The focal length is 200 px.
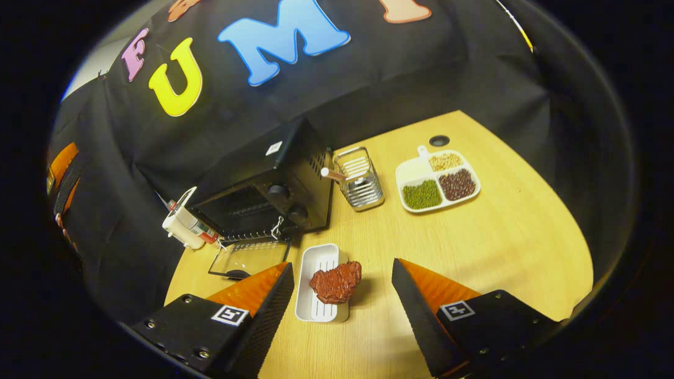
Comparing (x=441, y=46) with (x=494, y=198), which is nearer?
(x=494, y=198)

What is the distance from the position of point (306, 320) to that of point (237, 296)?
0.20 metres

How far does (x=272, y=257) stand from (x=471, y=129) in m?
0.61

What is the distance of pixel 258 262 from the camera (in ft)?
1.36

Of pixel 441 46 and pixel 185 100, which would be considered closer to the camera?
pixel 441 46

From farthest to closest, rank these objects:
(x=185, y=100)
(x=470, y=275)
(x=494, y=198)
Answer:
(x=185, y=100)
(x=494, y=198)
(x=470, y=275)

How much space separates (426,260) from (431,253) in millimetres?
14

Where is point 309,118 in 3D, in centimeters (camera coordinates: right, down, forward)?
(-8.6, -24.9, 56.7)

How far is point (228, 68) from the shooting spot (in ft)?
1.46

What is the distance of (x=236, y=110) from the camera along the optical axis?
0.55 metres

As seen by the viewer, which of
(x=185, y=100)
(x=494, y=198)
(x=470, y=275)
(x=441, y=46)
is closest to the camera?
(x=470, y=275)

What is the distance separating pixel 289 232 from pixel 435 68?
25.05 inches

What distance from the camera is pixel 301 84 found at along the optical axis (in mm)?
499

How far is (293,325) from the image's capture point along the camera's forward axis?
0.851ft

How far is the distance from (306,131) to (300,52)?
291 millimetres

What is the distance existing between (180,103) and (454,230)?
933mm

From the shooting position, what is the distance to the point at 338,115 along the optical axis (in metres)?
0.56

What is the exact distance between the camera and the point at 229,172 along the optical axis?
0.40 meters

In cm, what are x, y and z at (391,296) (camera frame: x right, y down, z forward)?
(7.8, 17.7, 23.9)

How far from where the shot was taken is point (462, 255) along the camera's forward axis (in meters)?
0.23

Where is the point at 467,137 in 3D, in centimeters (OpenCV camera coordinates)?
(32.7, -14.6, 40.0)

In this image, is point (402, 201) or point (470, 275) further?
point (402, 201)

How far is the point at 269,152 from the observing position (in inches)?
14.24
